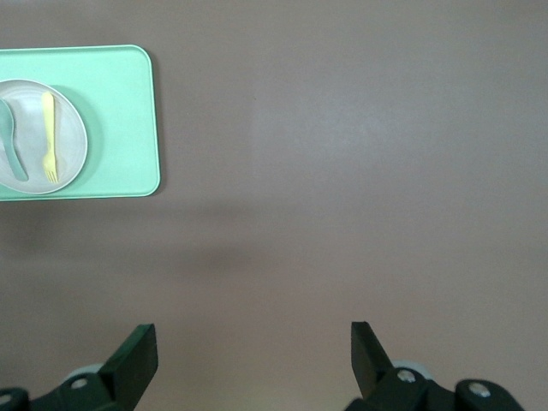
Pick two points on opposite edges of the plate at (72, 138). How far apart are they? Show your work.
True size ≈ 19.5 cm
Edge pixels: (44, 85), (44, 193)
Size in the image = 193 − 85 = 108 px
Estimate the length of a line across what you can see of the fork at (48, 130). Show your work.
True size ≈ 16.1 cm
Edge pixels: (47, 91), (50, 181)
Size in the image = √((50 − 47)² + (181 − 91)²) = 90 px
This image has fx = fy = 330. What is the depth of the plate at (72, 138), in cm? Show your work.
Distance from the camera = focal length × true size ÷ size in the image = 330 × 19.5 ÷ 108 = 59.6 cm
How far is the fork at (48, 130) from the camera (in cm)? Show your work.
Distance from the camera = focal length × true size ÷ size in the image = 330 × 16.1 ÷ 90 = 59.0 cm
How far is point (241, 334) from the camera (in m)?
0.654
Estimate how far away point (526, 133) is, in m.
0.587
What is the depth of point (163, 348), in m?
0.662
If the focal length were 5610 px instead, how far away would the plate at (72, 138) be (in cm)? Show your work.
Distance from the camera = focal length × true size ÷ size in the image = 5610 × 19.5 ÷ 108 = 1012.9 cm
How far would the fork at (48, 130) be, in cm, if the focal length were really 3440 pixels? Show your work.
Distance from the camera = focal length × true size ÷ size in the image = 3440 × 16.1 ÷ 90 = 615.4 cm
